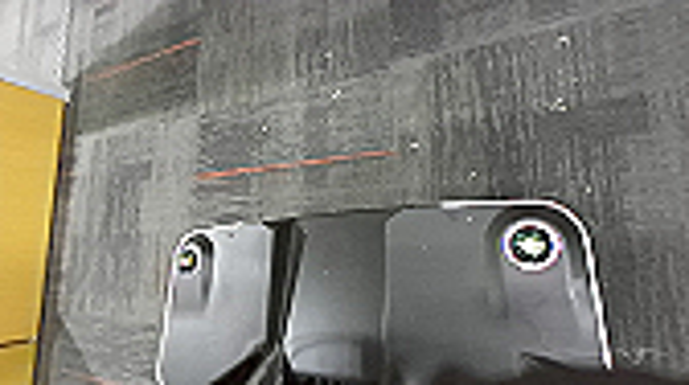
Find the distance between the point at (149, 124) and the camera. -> Approximately 119.0 cm.
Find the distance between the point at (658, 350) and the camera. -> Approximately 54.1 cm.
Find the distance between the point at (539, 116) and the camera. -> Approximately 65.9 cm.
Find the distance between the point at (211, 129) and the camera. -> Approximately 105.6 cm.
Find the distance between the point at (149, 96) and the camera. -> Approximately 121.3 cm.
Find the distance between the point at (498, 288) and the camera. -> Approximately 40.1 cm.
